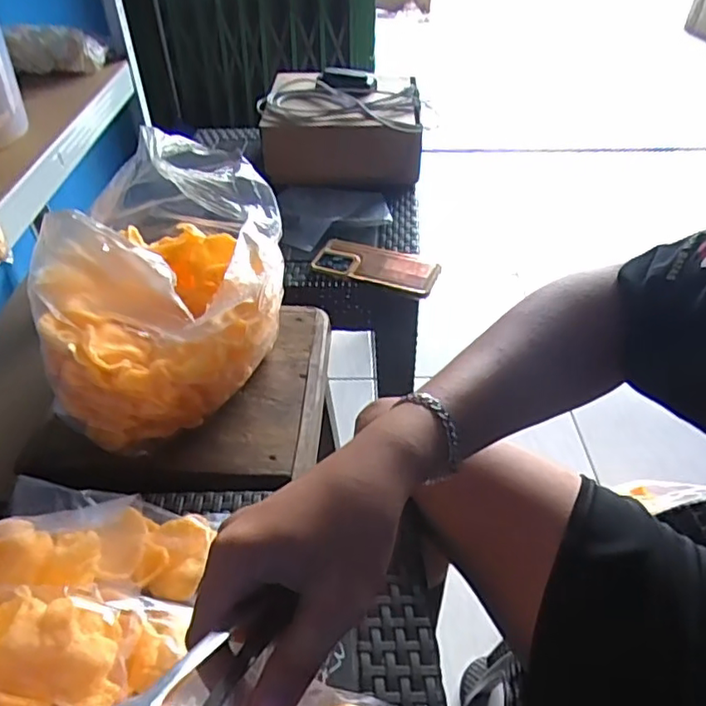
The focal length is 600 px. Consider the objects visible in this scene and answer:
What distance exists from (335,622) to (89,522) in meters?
0.29

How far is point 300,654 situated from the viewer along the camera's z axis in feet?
0.85

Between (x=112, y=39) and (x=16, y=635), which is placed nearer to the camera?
(x=16, y=635)

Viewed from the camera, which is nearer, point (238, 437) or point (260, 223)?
point (260, 223)

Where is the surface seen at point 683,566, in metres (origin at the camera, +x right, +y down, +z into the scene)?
(0.247, 0.159, 0.448)

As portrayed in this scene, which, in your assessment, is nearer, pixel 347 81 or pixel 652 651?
pixel 652 651

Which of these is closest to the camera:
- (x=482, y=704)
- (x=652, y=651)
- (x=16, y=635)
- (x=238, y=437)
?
(x=16, y=635)

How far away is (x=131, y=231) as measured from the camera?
635 millimetres

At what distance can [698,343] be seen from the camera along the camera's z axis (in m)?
0.34

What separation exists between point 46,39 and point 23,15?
160 millimetres

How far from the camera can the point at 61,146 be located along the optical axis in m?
1.10

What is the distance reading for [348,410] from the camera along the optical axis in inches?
51.31

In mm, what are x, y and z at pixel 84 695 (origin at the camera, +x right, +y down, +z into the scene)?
(-165, 210, 368)

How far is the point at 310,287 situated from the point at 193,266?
22.4cm

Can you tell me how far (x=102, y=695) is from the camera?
37.0cm

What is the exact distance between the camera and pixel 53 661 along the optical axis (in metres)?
0.37

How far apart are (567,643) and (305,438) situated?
295 mm

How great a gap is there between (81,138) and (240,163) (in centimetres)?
67.5

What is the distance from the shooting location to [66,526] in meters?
0.46

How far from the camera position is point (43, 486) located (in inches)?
19.10

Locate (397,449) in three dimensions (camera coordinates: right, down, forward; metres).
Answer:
(0.021, 0.046, 0.286)

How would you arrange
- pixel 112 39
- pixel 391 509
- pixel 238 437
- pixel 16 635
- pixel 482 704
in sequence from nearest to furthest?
pixel 391 509 < pixel 16 635 < pixel 238 437 < pixel 482 704 < pixel 112 39

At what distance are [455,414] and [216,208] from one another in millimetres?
345
